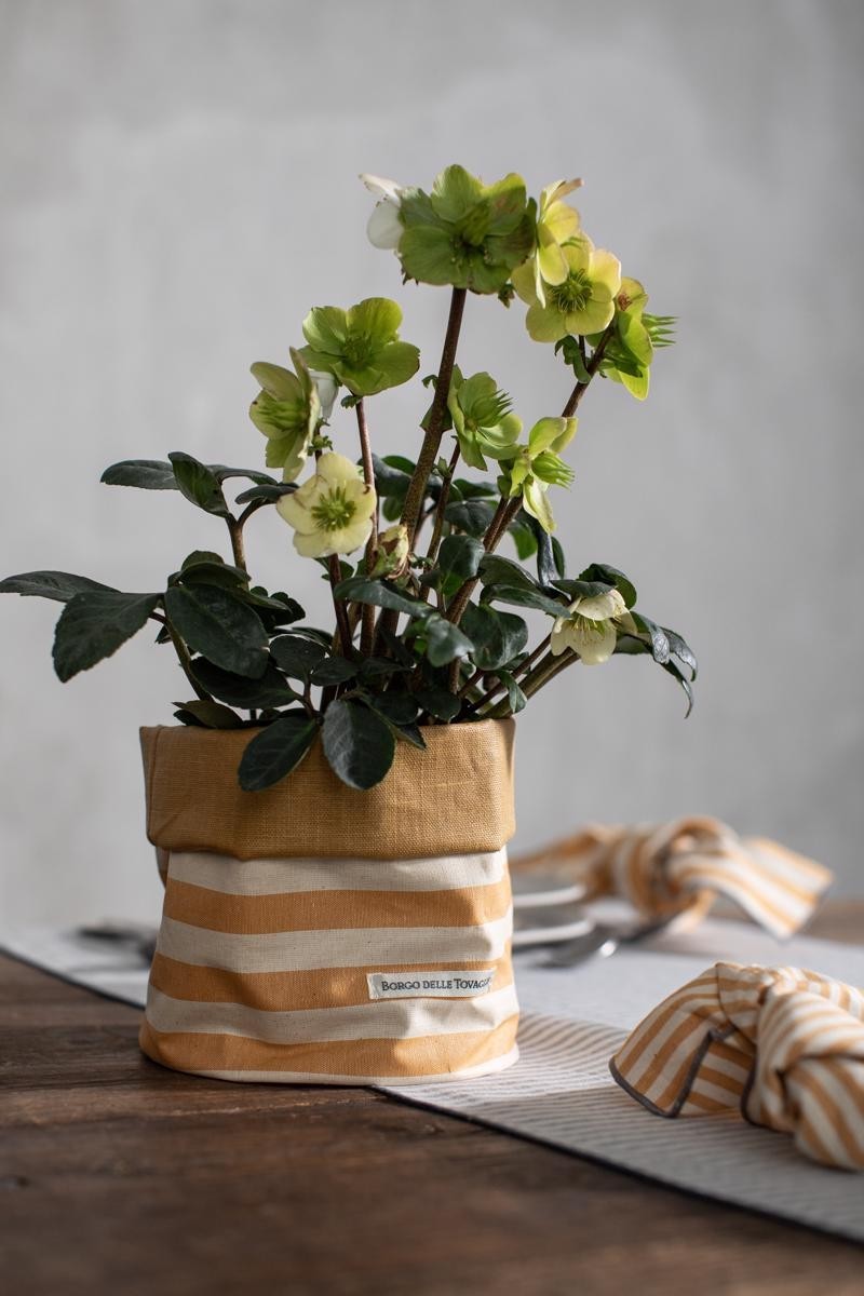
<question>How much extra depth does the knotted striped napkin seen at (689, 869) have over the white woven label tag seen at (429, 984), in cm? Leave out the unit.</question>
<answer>42.6</answer>
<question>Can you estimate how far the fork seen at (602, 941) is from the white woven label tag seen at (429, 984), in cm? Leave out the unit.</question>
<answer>33.7</answer>
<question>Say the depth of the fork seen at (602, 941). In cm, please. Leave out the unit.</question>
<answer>113.5</answer>
